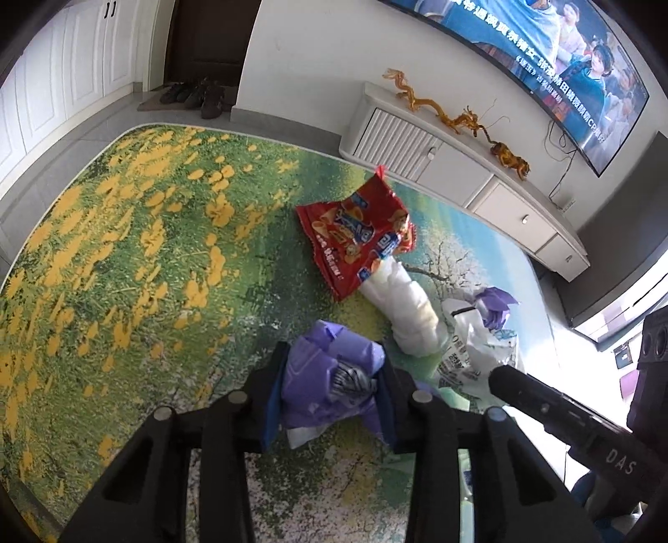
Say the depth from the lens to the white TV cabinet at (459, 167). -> approx. 895mm
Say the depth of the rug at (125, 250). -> approx. 133mm
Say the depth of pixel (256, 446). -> approx. 62mm
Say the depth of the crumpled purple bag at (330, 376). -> approx. 88mm
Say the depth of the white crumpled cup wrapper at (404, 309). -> approx. 146mm
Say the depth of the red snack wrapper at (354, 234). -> approx. 164mm
